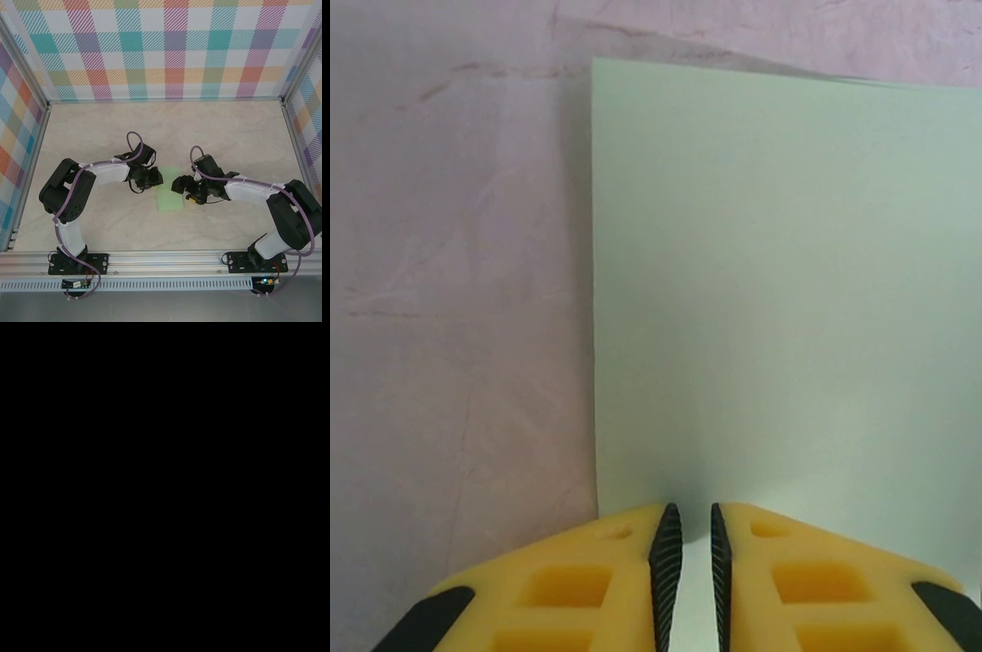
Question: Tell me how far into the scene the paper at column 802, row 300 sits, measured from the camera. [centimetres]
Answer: 9 cm

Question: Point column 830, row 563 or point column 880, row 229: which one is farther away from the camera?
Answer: Point column 880, row 229

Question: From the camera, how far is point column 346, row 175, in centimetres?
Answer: 6 cm

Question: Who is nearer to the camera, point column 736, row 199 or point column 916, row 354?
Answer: Point column 736, row 199

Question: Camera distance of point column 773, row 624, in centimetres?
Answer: 5 cm

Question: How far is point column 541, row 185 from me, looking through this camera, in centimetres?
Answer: 7 cm

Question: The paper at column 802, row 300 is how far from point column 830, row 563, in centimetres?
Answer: 4 cm

